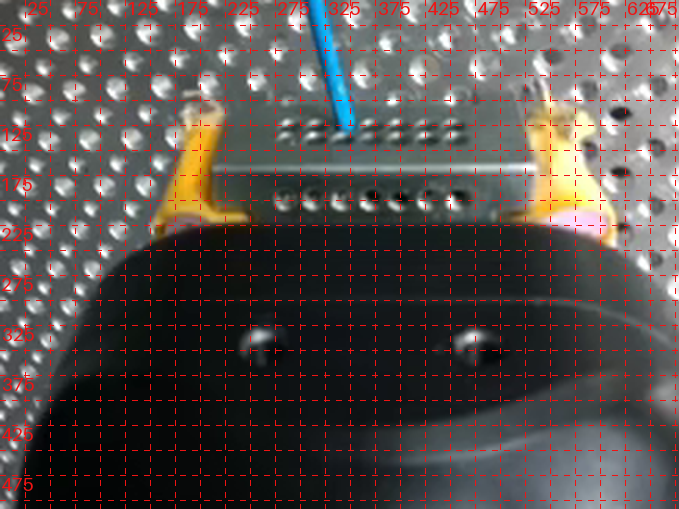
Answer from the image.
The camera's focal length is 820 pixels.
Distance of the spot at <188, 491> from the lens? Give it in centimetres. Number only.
7.1

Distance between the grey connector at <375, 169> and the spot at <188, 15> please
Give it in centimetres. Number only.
19.7

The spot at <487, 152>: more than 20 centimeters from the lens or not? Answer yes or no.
no

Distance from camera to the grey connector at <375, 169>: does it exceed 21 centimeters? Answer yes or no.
no

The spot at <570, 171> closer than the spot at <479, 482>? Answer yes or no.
no

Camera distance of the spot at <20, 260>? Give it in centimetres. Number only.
38.2

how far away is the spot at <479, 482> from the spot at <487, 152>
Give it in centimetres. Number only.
6.1

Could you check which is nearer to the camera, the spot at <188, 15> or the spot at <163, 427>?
spot at <163, 427>

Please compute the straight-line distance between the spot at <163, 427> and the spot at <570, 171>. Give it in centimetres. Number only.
7.7

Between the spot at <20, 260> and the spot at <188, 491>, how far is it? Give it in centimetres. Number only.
33.9

